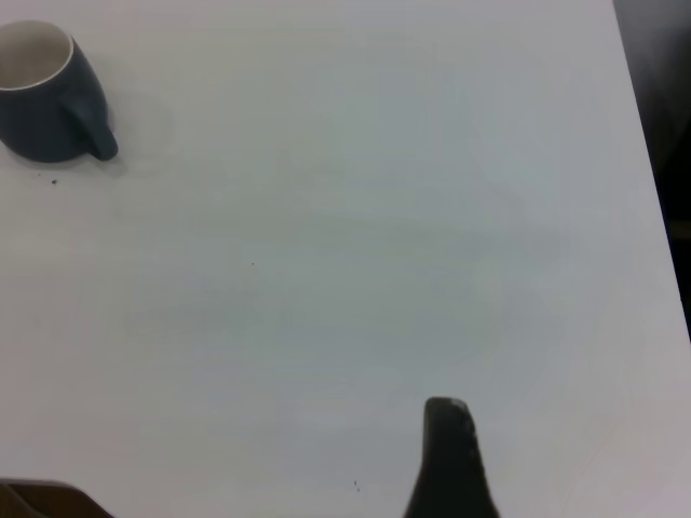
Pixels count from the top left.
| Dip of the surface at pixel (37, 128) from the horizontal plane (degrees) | 88 |
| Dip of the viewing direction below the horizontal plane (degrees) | 61 |
